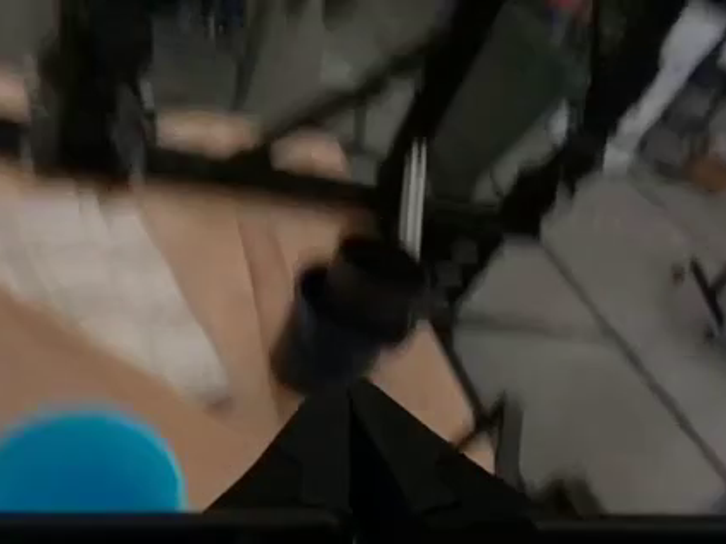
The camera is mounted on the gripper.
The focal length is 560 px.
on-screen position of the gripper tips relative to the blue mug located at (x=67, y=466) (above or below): above
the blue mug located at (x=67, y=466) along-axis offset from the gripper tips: 11.2 cm
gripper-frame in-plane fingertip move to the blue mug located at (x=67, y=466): left 11.6 cm / down 9.4 cm
